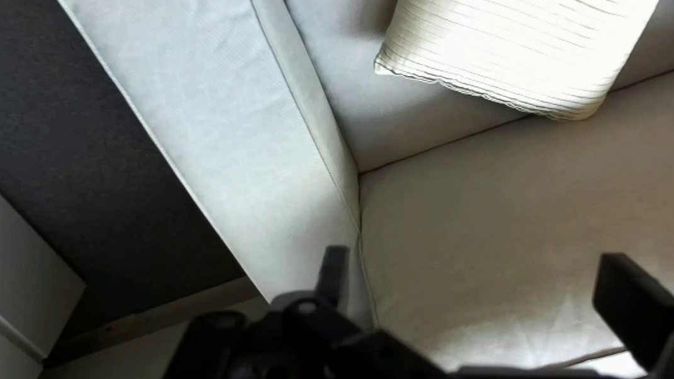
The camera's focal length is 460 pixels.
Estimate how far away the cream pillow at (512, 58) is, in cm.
72.1
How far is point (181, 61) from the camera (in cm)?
65.7
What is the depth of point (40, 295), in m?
1.280
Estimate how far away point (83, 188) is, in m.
1.289
